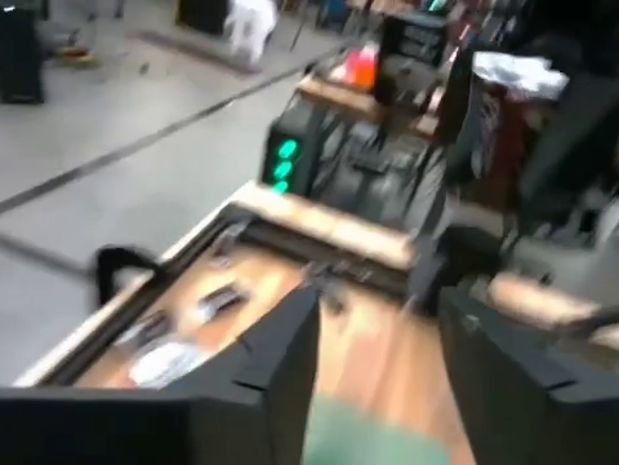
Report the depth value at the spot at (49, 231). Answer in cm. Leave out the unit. 190.0
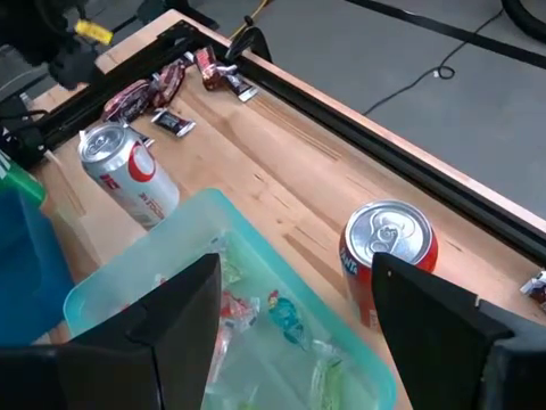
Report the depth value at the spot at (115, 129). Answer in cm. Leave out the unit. 38.2
